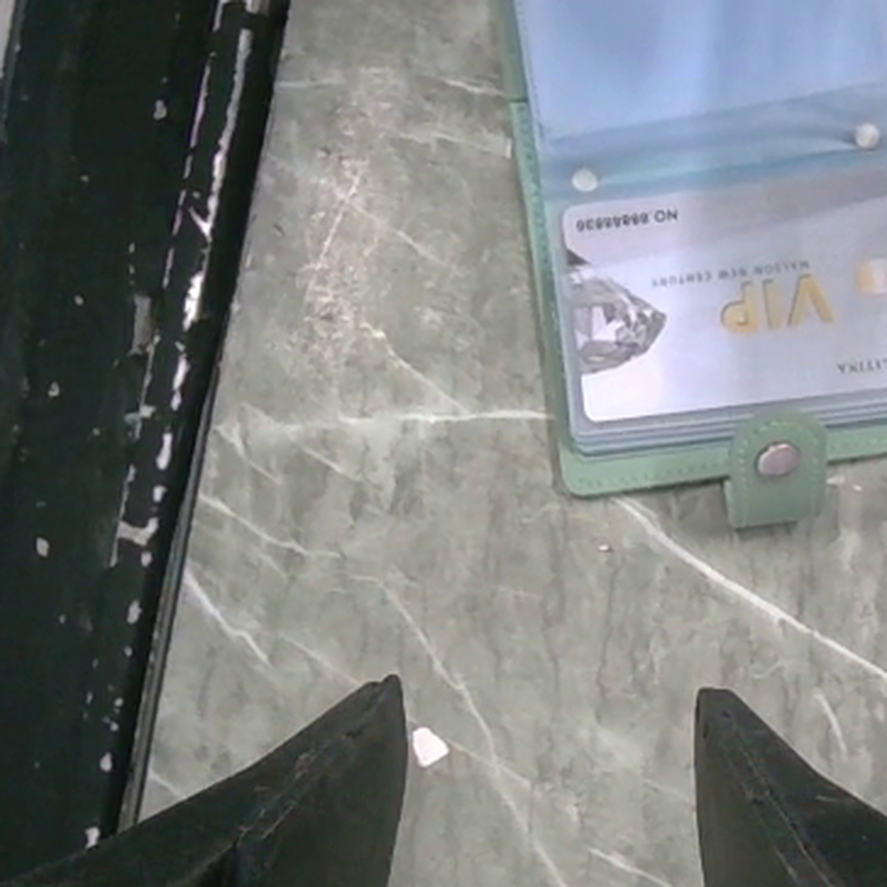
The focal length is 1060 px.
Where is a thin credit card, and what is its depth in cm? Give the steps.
Position in the image: (748, 292)
Edges: (737, 187), (757, 404)
Size in the image = √((757 − 737)² + (404 − 187)²) = 218 px
Real size ≈ 5.4 cm
Depth = focal length × real size / size in the image = 1060 × 5.4 / 218 = 26.3 cm
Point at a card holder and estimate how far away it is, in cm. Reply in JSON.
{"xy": [719, 116], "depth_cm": 26.0}
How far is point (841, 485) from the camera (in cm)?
27.1
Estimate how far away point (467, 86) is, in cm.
27.3
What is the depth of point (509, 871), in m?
0.277
